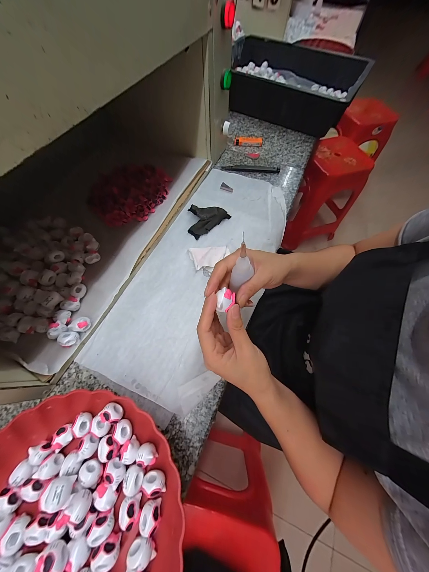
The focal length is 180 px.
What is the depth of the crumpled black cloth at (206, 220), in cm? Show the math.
Endpoints: (188, 211), (226, 211)
Actual size ≈ 8.1 cm
Size in the image = 226 - 188 = 38 px
Depth = focal length * actual size / size in the image = 180 * 8.1 / 38 = 38.4 cm
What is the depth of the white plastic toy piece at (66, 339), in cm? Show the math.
Endpoints: (56, 339), (79, 339)
Actual size ≈ 3.4 cm
Size in the image = 79 - 56 = 23 px
Depth = focal length * actual size / size in the image = 180 * 3.4 / 23 = 26.6 cm
